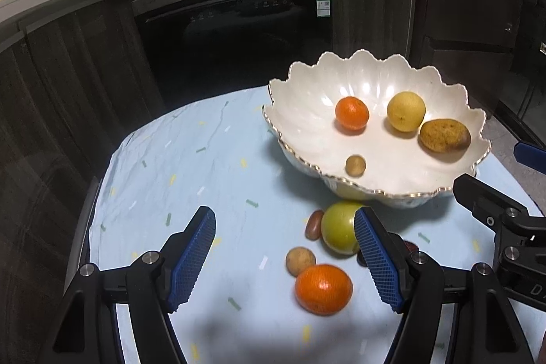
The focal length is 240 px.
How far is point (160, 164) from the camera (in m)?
0.306
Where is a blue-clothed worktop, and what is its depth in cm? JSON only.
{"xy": [194, 164], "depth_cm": 30.4}
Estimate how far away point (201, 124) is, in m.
0.367
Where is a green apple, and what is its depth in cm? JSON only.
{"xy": [340, 226], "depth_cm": 18.6}
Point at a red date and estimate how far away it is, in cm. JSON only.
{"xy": [314, 224], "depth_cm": 21.9}
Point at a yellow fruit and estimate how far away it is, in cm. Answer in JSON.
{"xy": [405, 111], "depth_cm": 27.5}
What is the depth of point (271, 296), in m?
0.181
